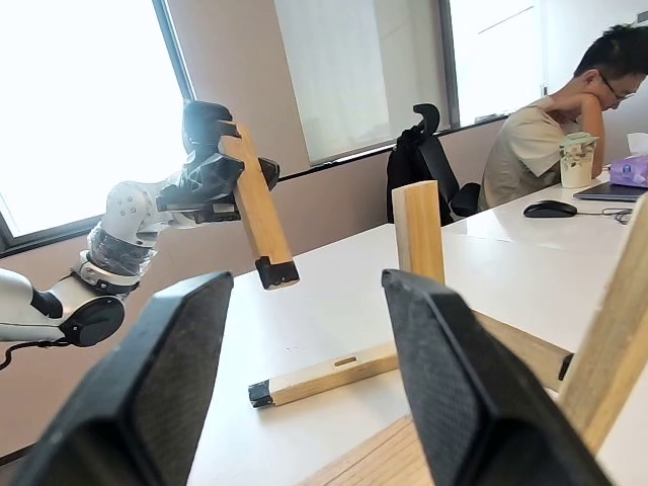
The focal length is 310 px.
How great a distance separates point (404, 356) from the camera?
0.087 m

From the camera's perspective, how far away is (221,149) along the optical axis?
10.68 inches

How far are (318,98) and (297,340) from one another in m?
1.460

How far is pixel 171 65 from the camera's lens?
4.287 feet

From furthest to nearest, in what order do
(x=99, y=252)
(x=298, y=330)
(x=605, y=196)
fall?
(x=605, y=196)
(x=298, y=330)
(x=99, y=252)

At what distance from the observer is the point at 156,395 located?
0.199 feet

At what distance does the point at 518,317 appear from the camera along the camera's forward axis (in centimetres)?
40.8

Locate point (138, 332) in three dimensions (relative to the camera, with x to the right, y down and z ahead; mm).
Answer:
(-39, 15, 67)

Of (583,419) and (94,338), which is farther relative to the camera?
(94,338)

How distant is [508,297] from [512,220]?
391 millimetres

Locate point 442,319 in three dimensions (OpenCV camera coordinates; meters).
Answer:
(0.028, 0.013, 0.068)

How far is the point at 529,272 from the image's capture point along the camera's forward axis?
50.5 cm

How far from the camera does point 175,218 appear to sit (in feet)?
1.059

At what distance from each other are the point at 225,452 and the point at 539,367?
306 millimetres

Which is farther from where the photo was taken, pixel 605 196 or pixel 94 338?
pixel 605 196

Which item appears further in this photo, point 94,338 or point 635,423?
point 94,338

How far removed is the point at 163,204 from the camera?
30.9cm

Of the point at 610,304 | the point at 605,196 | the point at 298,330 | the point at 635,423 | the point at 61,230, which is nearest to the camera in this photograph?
the point at 610,304

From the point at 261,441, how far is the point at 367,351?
0.158 meters

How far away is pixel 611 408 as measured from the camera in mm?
150

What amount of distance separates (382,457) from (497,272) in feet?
1.315

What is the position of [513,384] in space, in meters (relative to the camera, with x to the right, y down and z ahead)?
(0.035, 0.022, 0.055)

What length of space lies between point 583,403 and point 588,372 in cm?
1.8
